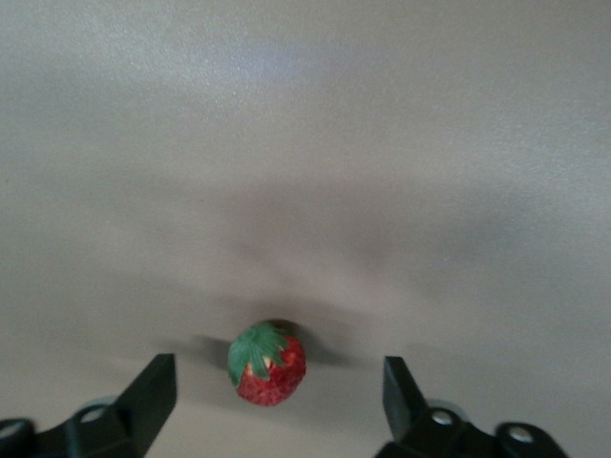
[request] Please tell me the depth of the strawberry as seen from the camera.
A) 15 cm
B) 30 cm
[reply] A) 15 cm
[request] need width of the strawberry
A) 3 cm
B) 1 cm
C) 2 cm
D) 6 cm
[reply] A) 3 cm
